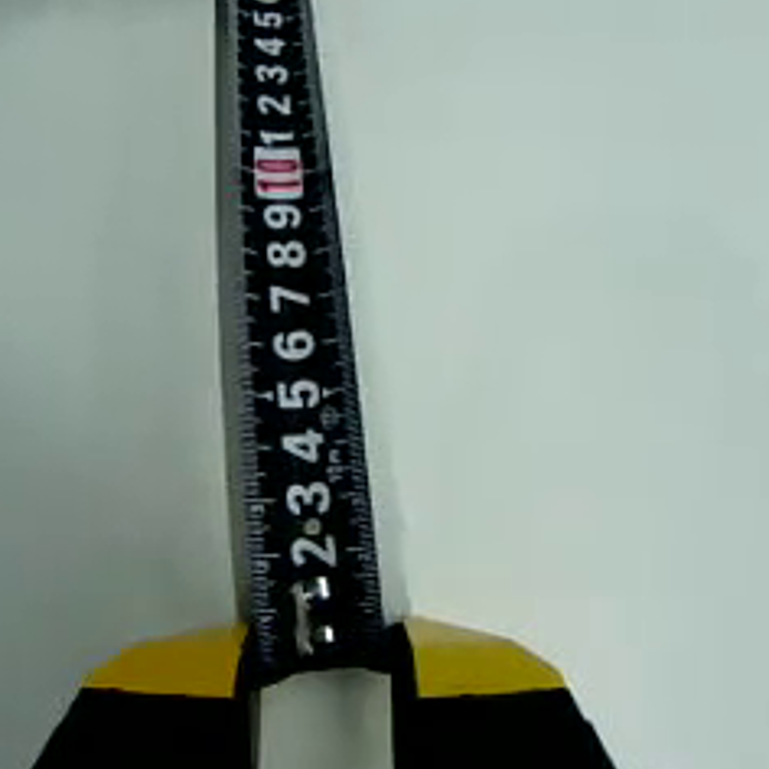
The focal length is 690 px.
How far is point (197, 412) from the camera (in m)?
0.142
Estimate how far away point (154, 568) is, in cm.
13.0
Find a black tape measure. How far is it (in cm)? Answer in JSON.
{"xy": [301, 487], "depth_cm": 12.3}
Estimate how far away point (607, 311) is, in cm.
14.7
